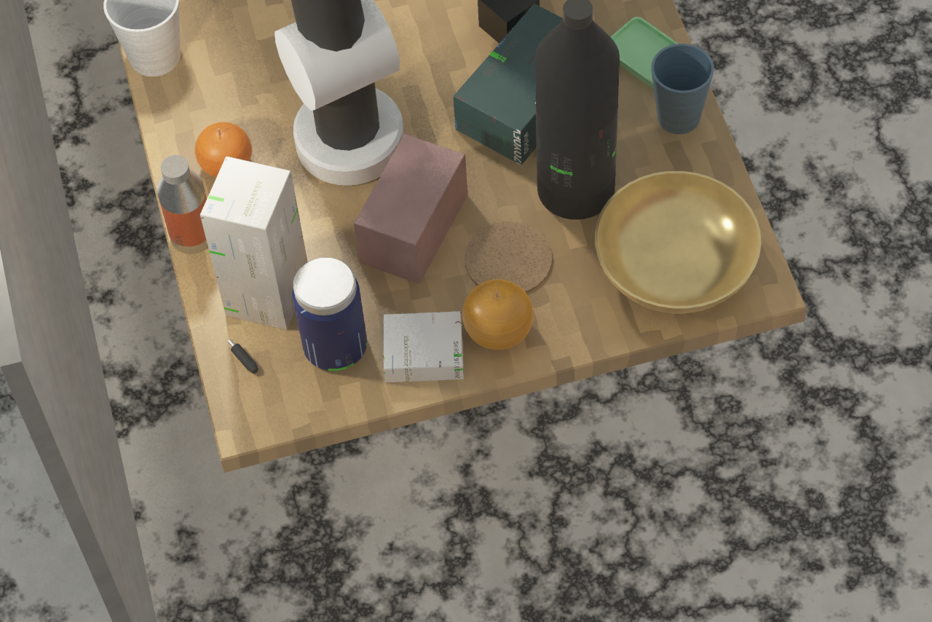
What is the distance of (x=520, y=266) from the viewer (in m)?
2.339

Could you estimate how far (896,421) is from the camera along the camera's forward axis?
301.4 cm

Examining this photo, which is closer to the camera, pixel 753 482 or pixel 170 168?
pixel 170 168

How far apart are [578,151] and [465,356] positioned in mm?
251

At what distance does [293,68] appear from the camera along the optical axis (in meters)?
2.291

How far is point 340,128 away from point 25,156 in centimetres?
51.8

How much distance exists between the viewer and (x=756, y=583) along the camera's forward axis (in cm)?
288.9

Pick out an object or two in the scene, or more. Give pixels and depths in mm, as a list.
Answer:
- cup (681, 86): 2435 mm
- jar (329, 314): 2184 mm

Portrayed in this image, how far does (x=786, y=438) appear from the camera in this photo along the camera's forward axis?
3006 mm

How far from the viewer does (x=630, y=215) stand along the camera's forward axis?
2347 millimetres

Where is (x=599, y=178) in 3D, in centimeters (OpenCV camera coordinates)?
(14.6, -14.5, 232.0)

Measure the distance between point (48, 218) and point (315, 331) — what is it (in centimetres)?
71.5

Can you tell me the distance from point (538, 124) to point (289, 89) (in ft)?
1.185

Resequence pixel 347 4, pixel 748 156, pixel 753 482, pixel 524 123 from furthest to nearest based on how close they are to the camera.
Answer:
pixel 748 156 → pixel 753 482 → pixel 524 123 → pixel 347 4

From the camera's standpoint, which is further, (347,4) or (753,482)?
(753,482)

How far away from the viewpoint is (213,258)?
2.226 meters

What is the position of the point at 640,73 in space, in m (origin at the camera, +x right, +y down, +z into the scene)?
(0.203, -0.277, 2.468)

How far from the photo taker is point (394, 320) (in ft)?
7.475
